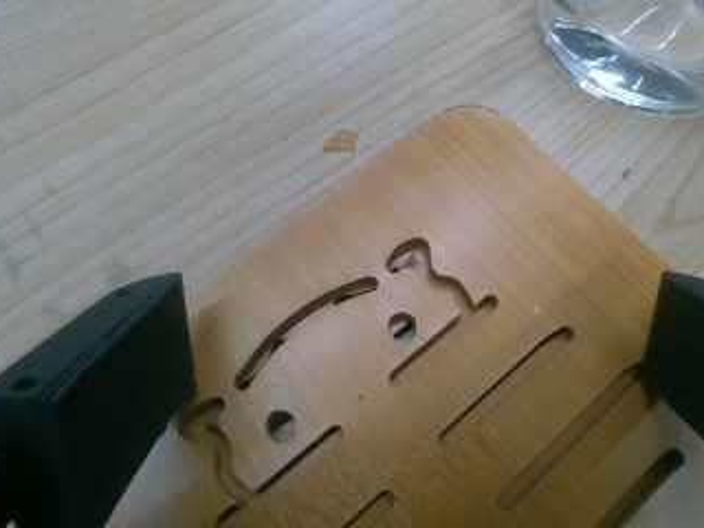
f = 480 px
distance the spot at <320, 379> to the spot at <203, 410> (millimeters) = 24
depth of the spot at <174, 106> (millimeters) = 132
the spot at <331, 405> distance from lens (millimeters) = 95
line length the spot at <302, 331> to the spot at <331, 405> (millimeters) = 16
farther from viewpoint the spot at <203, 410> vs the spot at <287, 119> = spot at <287, 119>
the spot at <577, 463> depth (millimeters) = 90
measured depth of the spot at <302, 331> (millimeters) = 101
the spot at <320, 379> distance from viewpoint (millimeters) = 97
